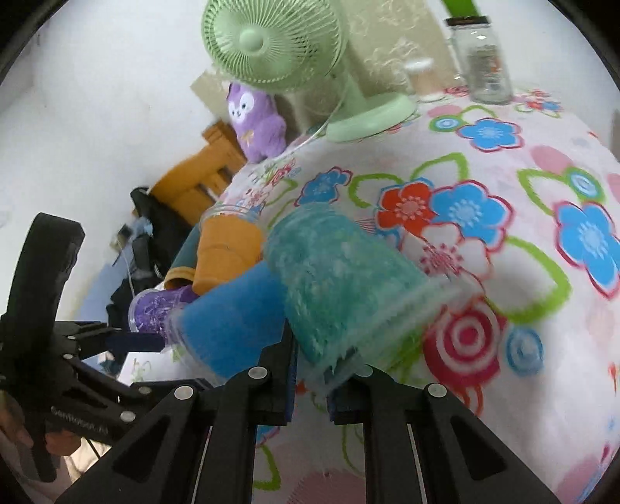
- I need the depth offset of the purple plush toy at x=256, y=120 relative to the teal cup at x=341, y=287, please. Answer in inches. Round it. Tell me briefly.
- About 14 inches.
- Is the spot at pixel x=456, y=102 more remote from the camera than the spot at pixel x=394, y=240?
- yes
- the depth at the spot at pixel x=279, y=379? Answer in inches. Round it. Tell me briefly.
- Estimated at 3 inches.
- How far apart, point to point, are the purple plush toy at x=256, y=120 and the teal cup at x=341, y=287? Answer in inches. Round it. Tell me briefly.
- Best guess: 19 inches.
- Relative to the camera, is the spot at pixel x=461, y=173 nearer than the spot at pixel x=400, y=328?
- no
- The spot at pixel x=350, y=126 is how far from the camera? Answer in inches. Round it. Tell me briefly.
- Its depth is about 13 inches.
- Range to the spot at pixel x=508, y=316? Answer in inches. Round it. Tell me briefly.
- Somewhere near 4 inches.
